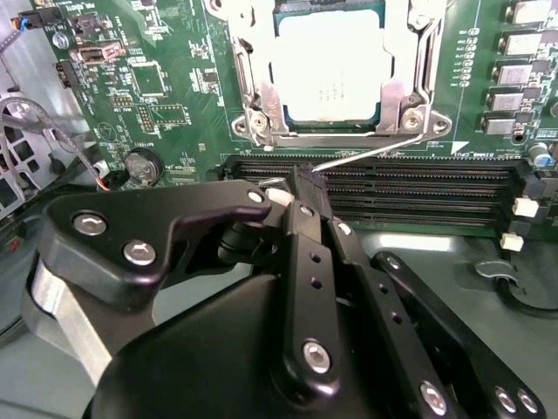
### Depth estimate for point (284,284), please.
8.6 centimeters.

### Tell me the distance from the viewpoint to point (253,221).
11.2 centimeters.

### How far does point (30,360) lie from the point of view of this shot?
15.7 centimeters.

### Estimate how far from the lens point (368,152) is.
16.6 centimeters.

### Less than 32 centimeters from the camera: is that where point (175,45) is? True or false?
True.

### Estimate the camera's range to point (142,55).
16.6 centimeters.

